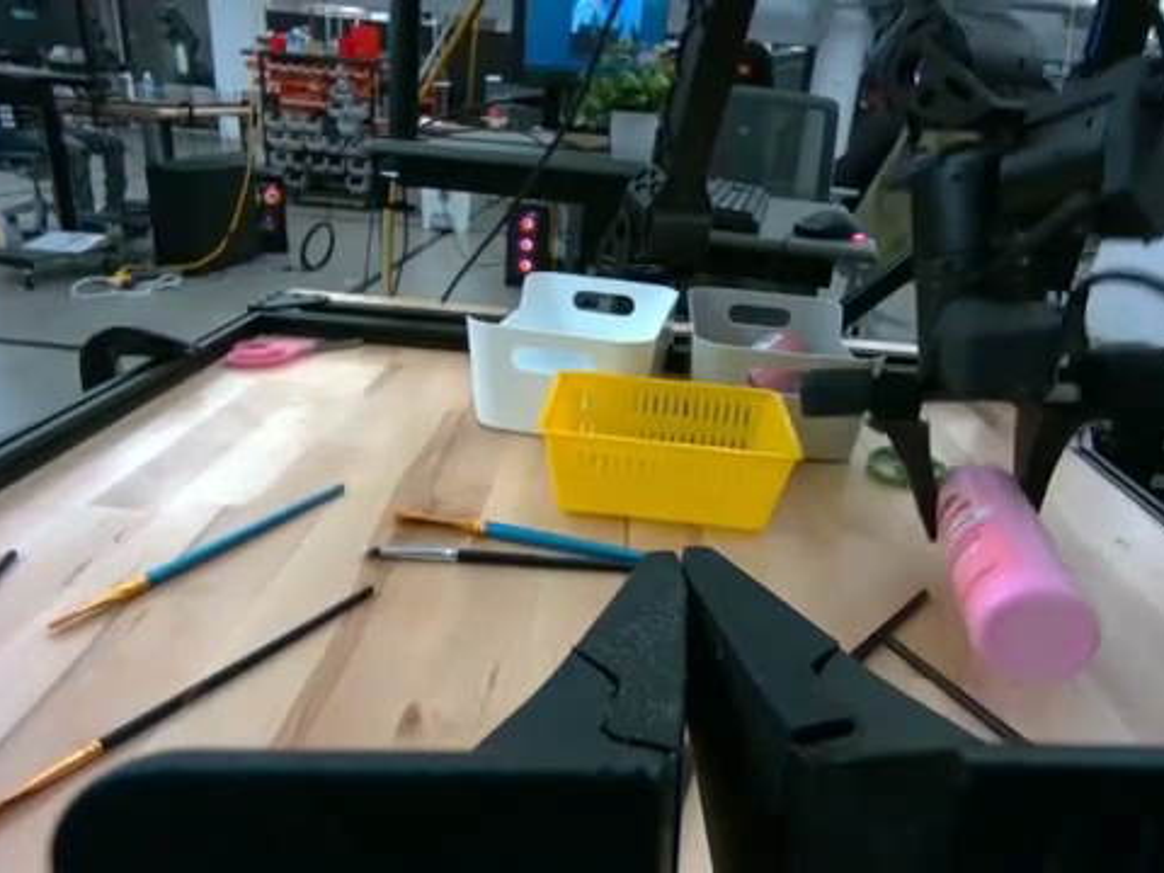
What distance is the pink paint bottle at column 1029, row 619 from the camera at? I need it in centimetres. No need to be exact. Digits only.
32

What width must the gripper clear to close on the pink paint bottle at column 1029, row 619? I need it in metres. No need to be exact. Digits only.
0.05

